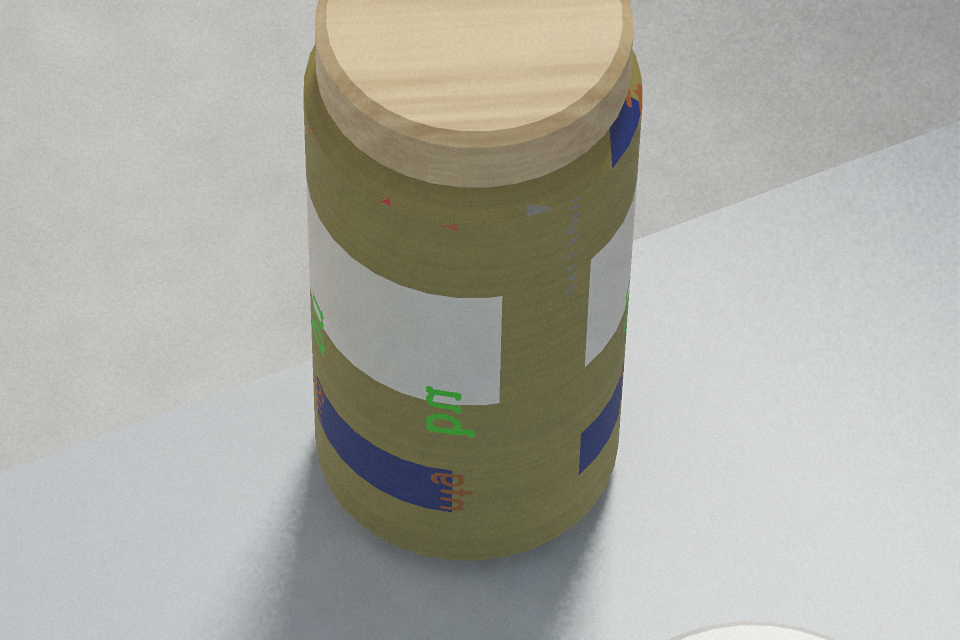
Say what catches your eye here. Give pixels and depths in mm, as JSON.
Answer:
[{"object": "jar", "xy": [470, 262], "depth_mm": 720}]

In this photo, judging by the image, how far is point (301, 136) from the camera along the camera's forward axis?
869 mm

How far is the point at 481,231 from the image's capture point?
713mm

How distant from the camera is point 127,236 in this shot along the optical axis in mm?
852

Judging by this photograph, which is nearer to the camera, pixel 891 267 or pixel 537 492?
pixel 537 492

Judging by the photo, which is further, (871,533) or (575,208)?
(871,533)

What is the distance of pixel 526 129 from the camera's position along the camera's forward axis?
69.9 centimetres

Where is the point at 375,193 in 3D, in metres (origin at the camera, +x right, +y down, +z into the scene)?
(-0.018, -0.022, 0.714)

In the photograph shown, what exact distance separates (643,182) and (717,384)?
0.054 meters

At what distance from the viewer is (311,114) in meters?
0.724

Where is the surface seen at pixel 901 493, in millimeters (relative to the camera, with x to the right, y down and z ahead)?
(84, 35, 816)

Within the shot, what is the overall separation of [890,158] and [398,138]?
0.635ft

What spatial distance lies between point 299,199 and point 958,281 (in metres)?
0.138

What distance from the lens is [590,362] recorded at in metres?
0.762

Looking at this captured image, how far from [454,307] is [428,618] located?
9.0 cm

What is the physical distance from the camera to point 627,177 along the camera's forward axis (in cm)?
73.0

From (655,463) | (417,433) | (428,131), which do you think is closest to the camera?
(428,131)

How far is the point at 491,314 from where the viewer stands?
733 mm
